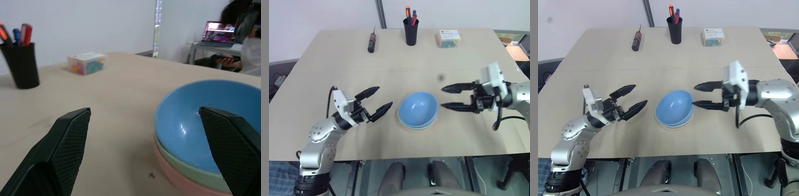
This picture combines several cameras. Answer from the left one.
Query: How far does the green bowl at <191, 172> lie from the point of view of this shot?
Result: 5.3 inches.
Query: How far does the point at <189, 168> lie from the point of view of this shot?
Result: 5.3 inches.
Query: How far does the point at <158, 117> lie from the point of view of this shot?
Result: 7.5 inches.
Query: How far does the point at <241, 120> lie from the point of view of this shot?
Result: 2.9 inches.
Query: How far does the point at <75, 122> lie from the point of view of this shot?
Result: 3.0 inches.
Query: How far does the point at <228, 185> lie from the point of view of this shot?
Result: 2.8 inches.
